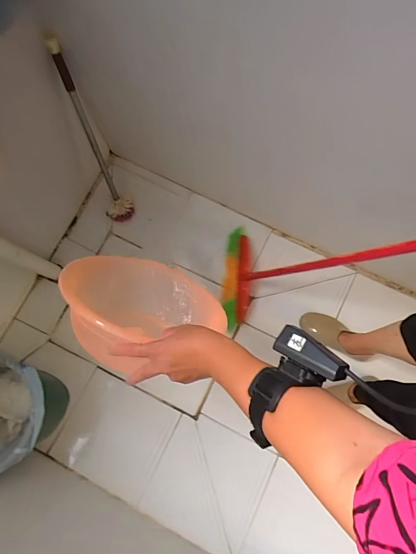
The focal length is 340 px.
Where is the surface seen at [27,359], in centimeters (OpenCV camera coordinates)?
(-52.7, 24.2, 99.2)

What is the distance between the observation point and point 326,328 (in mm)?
973

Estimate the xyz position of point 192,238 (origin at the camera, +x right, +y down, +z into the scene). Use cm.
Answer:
(-4.9, -12.2, 106.6)

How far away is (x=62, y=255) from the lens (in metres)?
1.062

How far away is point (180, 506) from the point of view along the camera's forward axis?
35.65 inches

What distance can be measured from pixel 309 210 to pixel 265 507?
32.73 inches

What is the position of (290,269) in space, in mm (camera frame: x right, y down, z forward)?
(205, -18, 842)

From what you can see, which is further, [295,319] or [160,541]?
[295,319]

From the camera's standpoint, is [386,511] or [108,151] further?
[108,151]

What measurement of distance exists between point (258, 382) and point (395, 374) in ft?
2.565

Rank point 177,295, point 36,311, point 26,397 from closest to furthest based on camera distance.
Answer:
point 177,295, point 26,397, point 36,311

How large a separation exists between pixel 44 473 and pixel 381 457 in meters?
0.945

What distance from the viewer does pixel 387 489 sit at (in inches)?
8.23

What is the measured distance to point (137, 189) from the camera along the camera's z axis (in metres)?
1.067

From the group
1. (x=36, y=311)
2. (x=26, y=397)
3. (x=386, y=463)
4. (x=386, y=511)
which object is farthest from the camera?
(x=36, y=311)

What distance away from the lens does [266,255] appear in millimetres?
1045

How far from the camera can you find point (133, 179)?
1068mm

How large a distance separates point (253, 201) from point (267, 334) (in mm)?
401

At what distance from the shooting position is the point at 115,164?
3.516 ft

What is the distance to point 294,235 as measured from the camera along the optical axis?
3.450ft

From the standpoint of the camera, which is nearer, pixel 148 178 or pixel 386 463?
pixel 386 463

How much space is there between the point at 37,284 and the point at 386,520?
101.4cm

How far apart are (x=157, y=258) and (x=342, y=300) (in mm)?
584
